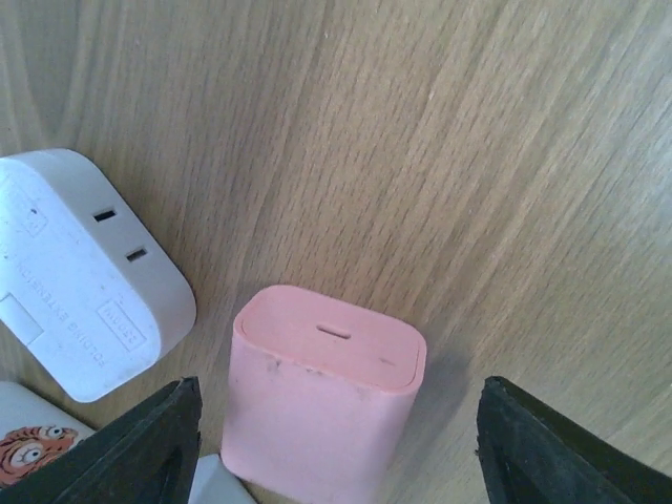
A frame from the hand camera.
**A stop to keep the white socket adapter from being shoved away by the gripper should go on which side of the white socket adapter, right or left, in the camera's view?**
left

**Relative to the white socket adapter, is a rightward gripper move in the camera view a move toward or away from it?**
away from

